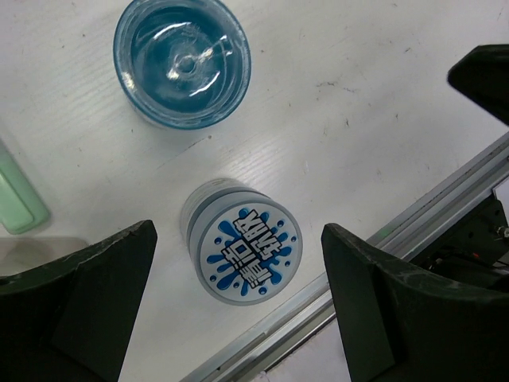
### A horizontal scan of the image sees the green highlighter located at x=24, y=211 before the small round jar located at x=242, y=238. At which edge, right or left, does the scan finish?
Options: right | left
right

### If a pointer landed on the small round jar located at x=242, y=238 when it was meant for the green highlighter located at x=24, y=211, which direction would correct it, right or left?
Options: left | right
left

